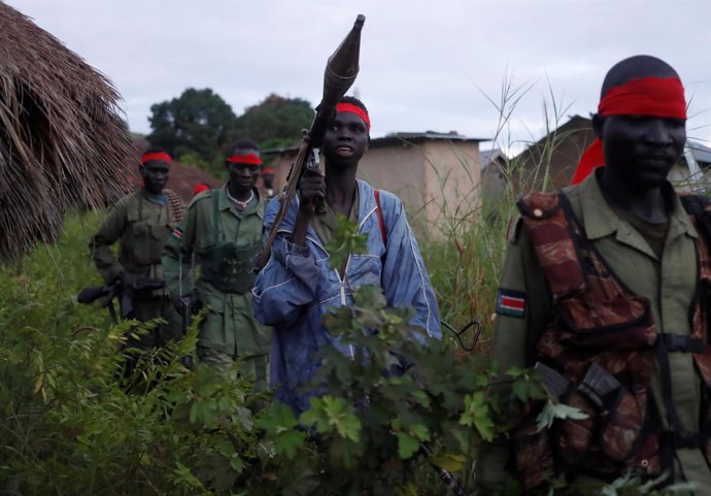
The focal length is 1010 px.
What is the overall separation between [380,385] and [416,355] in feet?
0.40

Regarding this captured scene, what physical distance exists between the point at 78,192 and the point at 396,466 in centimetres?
248

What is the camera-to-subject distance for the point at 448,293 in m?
6.77

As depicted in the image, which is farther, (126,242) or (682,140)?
(126,242)

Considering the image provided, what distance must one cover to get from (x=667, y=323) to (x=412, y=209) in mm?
5938

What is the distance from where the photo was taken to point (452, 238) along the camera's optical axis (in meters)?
6.86

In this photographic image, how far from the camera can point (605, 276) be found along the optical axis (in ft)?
8.61

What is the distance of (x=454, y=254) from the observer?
6961 mm

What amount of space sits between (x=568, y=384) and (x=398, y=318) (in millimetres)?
474

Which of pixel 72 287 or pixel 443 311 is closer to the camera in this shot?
pixel 443 311

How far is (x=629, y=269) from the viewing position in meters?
2.66

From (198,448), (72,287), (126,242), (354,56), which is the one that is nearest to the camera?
(354,56)

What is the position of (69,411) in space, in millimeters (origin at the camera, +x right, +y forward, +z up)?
(-1273, 4488, -730)

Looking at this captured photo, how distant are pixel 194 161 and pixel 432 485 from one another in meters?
29.6

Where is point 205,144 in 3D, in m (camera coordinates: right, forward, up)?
(-5.27, 35.41, 3.62)

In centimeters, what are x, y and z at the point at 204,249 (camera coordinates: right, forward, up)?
(-104, 698, -1)

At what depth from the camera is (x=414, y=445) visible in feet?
8.25

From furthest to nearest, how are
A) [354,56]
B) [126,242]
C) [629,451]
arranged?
[126,242] → [354,56] → [629,451]

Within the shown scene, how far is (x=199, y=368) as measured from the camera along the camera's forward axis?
125 inches

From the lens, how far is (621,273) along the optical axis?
2.65m

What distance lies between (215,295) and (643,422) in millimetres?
4674

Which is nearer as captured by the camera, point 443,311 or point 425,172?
point 443,311

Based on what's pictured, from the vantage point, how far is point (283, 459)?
9.45 ft
